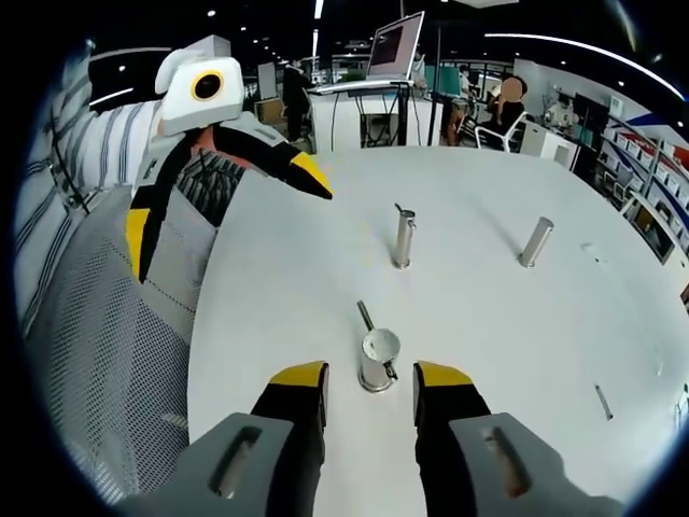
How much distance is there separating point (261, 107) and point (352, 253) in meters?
5.27

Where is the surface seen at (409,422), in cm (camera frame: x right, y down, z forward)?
(3.6, 11.1, 13.0)

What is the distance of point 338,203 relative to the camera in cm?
32.8

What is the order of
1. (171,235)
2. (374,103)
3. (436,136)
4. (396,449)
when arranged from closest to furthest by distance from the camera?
(396,449)
(171,235)
(374,103)
(436,136)

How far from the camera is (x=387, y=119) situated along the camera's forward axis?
84.58 inches

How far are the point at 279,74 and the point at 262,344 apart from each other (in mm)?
5451

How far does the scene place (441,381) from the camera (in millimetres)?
86

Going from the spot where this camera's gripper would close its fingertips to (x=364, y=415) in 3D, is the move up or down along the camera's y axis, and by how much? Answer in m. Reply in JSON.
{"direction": "down", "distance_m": 0.044}

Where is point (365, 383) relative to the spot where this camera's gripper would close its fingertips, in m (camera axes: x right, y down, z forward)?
(0.001, 0.025, 0.024)

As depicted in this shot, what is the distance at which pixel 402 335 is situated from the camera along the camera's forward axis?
0.18m

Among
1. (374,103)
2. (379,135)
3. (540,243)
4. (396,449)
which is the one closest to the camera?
(396,449)

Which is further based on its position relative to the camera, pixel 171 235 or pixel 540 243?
pixel 171 235

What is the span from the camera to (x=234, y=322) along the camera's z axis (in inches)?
7.49

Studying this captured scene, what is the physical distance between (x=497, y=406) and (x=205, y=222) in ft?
1.35

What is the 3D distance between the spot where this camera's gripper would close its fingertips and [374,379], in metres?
0.01

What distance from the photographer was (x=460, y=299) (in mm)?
203

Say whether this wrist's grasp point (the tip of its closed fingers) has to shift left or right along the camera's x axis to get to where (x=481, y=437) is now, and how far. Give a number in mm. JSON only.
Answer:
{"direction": "right", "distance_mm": 32}

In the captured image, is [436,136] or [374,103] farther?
[436,136]

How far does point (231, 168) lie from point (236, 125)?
75.8cm

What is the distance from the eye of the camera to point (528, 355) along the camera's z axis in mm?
153

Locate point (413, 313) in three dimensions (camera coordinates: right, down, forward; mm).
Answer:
(49, 44, 195)

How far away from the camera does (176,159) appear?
0.12 m

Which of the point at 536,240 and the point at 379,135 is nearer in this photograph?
the point at 536,240

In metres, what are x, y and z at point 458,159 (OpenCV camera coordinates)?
(0.238, -0.251, 0.472)

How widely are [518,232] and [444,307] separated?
0.20 metres

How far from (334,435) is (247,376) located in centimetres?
8.4

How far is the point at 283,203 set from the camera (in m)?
0.34
